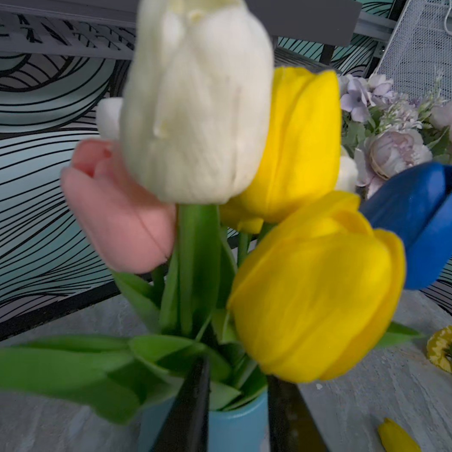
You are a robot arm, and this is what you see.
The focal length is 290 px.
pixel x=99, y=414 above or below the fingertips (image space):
below
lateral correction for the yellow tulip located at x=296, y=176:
right
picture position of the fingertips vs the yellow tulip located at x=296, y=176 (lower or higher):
lower
